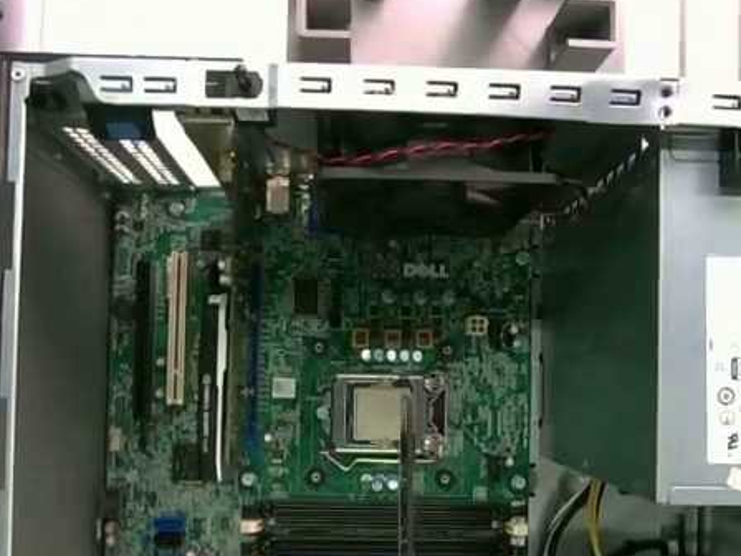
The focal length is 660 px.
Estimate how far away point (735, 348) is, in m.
0.246
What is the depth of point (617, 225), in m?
0.285
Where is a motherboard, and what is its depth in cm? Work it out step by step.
Position in the image: (273, 335)
Endpoints: (110, 387), (530, 406)
Span in the image = sqrt((530 - 110)^2 + (406 - 387)^2) = 420 px
Real span: about 24.4 cm
Depth = focal length * real span / span in the image = 660 * 24.4 / 420 = 38.3 cm
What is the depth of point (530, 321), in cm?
38.8
